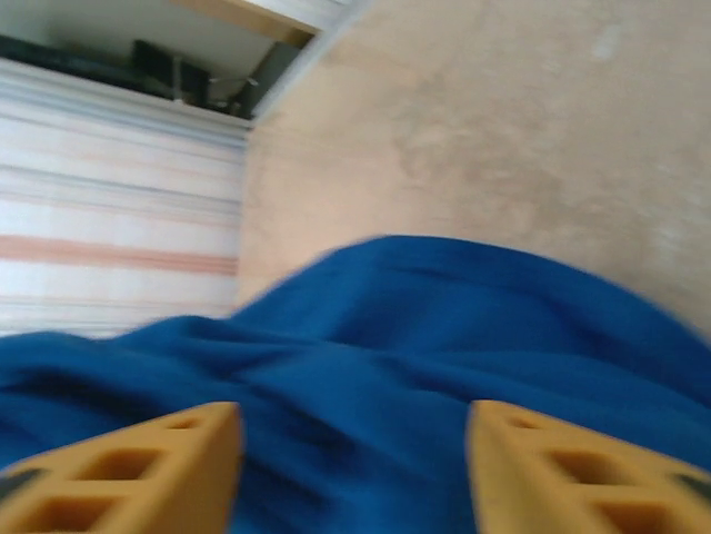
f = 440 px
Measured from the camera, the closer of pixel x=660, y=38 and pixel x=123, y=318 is pixel x=660, y=38.
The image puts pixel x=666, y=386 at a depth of 0.153 meters.
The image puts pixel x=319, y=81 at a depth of 0.506 meters.
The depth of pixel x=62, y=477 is 0.063 meters.
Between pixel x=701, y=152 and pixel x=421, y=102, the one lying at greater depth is pixel x=421, y=102.
